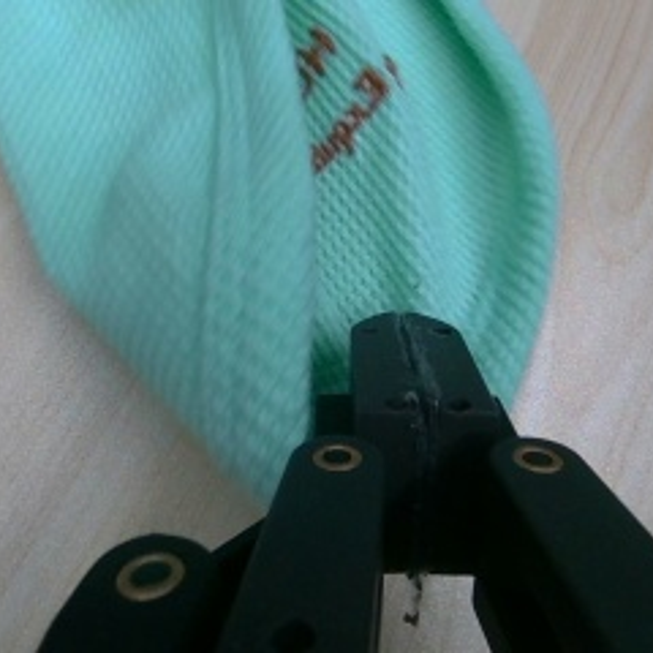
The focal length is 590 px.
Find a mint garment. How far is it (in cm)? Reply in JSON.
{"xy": [278, 156], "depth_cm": 9.5}
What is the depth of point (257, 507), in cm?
9.2
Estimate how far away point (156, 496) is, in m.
0.102
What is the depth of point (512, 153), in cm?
12.0
